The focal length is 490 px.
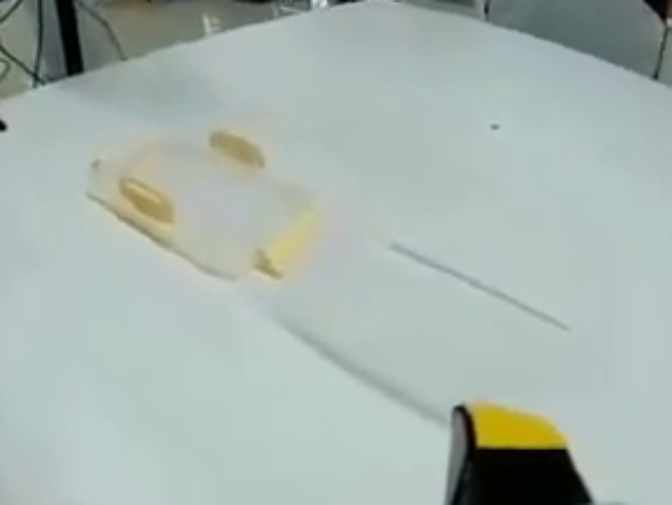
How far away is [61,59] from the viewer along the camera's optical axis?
2.575 ft

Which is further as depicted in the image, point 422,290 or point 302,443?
point 422,290

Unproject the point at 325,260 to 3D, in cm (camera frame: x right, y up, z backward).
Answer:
(-0.7, -0.6, -33.2)

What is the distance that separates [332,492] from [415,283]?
154mm

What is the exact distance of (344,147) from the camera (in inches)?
18.12

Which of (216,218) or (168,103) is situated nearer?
(216,218)

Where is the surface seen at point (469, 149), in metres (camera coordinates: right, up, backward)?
(0.140, 0.098, -0.483)

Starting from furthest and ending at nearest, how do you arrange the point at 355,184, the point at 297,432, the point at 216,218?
the point at 355,184
the point at 216,218
the point at 297,432

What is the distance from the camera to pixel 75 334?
9.89 inches

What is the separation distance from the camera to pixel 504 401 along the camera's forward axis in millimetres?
256

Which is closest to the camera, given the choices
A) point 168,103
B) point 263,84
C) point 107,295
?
point 107,295

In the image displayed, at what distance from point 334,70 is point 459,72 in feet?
0.645

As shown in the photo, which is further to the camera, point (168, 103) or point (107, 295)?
point (168, 103)

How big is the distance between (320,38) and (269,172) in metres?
0.466

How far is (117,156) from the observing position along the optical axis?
409 mm

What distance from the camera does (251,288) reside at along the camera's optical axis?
0.997 feet

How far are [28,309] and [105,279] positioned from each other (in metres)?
0.054

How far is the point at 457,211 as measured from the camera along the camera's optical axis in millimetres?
392

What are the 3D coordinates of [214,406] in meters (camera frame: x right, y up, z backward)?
(-0.057, -0.079, -0.234)

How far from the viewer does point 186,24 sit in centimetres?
328.3

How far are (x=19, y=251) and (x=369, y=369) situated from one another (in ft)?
0.824

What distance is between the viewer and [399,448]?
229 mm

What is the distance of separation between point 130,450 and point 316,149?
1.057 feet
